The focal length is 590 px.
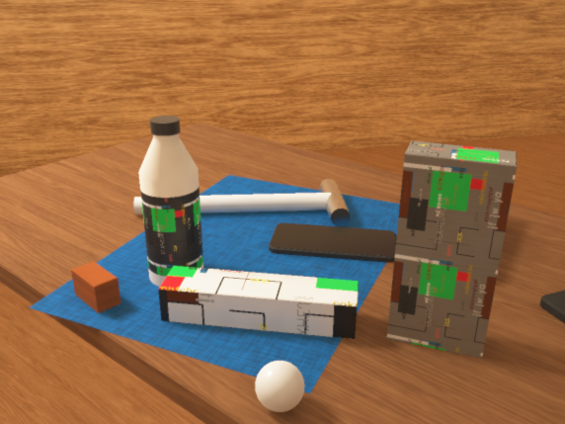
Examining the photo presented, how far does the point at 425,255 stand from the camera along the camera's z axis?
0.518 meters

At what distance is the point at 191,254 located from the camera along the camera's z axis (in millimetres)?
639

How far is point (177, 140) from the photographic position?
0.604 m

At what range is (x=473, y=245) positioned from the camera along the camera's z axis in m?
0.500

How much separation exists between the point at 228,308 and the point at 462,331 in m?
0.220

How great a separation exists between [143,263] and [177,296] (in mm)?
139

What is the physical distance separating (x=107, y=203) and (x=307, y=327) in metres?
0.426

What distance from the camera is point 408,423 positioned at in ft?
1.527

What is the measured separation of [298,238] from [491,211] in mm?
301

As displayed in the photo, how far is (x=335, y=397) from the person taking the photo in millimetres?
491

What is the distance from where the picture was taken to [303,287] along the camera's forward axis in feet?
1.897

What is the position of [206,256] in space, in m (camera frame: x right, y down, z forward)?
(-0.092, 0.054, 0.714)

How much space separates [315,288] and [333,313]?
0.034 meters

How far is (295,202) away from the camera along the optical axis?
2.699ft

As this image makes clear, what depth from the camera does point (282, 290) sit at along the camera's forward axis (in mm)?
573

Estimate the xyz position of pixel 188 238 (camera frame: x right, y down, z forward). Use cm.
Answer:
(-10.1, 2.9, 63.0)

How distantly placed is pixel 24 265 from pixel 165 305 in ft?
0.722

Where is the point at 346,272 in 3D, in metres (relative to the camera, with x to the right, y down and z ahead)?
(0.074, 0.070, 0.682)
